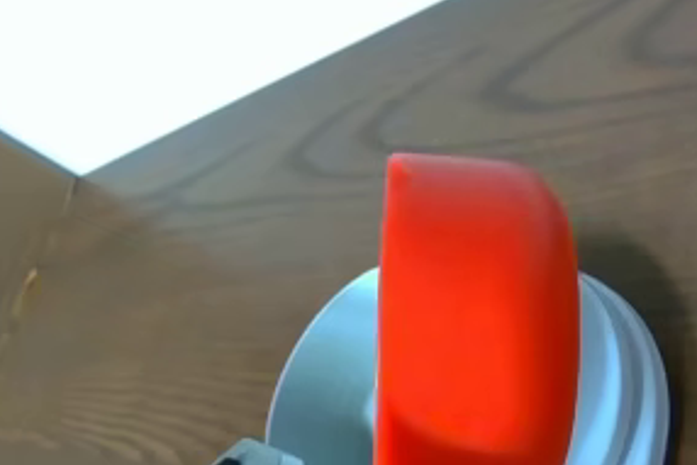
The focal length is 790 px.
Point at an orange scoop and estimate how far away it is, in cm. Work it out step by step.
Position in the image: (478, 269)
Endpoints: (378, 371), (575, 378)
Size in the image = sqrt((575 - 378)^2 + (378 - 371)^2) = 197 px
True size ≈ 2.4 cm
Depth = focal length * true size / size in the image = 790 * 2.4 / 197 = 9.6 cm
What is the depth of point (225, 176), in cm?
69.7
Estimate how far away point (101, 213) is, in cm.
90.2
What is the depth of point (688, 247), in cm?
32.9
